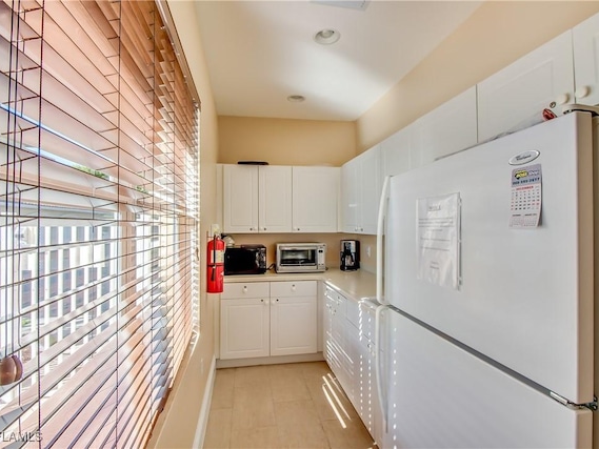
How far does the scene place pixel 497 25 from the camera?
6.05 ft

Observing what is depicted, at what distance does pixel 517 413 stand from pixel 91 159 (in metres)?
1.16

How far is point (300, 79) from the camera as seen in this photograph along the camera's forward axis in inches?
112

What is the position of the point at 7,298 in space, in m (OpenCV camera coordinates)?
(-0.38, 0.10, 0.43)

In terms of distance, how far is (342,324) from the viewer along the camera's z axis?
262 centimetres

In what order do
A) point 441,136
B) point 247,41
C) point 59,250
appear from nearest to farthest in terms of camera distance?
point 59,250, point 441,136, point 247,41

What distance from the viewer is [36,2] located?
466mm

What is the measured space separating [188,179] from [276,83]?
158 centimetres

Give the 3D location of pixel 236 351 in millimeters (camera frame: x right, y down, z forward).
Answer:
(-617, 1252, 3172)

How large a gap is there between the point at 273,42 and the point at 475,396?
2.37m

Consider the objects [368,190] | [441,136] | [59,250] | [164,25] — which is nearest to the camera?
[59,250]

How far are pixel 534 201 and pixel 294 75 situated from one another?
7.97 ft

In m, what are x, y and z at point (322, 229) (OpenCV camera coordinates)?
(0.27, 0.06, 3.66)

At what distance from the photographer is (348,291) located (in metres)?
2.50

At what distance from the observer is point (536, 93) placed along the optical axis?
51.6 inches

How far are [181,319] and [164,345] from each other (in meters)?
0.37

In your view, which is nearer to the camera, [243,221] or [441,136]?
[441,136]

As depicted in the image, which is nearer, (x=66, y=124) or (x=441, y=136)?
(x=66, y=124)

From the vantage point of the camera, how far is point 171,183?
1255mm

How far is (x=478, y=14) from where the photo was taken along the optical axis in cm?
196

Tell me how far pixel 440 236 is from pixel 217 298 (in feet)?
7.97

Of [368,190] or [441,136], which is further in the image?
[368,190]

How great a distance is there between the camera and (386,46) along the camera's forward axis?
2348 mm
